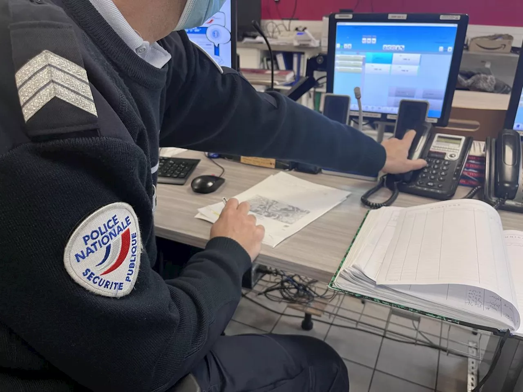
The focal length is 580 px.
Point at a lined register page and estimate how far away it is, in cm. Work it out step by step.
Location: (448, 248)
Edge pixels: (390, 245), (505, 251)
Apparent span = √((505 - 390)² + (251 - 245)²) = 115 px
Real span ≈ 19.3 cm
Depth = focal length · real span / apparent span = 580 · 19.3 / 115 = 97.3 cm
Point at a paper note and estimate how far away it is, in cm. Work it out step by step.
Location: (283, 205)
Edge pixels: (196, 216), (349, 194)
Apparent span = √((349 - 196)² + (216 - 194)²) = 155 px
Real span ≈ 32.4 cm
Depth = focal length · real span / apparent span = 580 · 32.4 / 155 = 121.2 cm
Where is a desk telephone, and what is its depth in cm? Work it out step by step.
Location: (428, 150)
Edge pixels: (416, 194), (427, 102)
Apparent span = √((427 - 416)² + (194 - 102)²) = 93 px
Real span ≈ 20.2 cm
Depth = focal length · real span / apparent span = 580 · 20.2 / 93 = 126.0 cm
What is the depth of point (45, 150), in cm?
71.5
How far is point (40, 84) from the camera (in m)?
0.715
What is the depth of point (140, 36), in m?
0.872
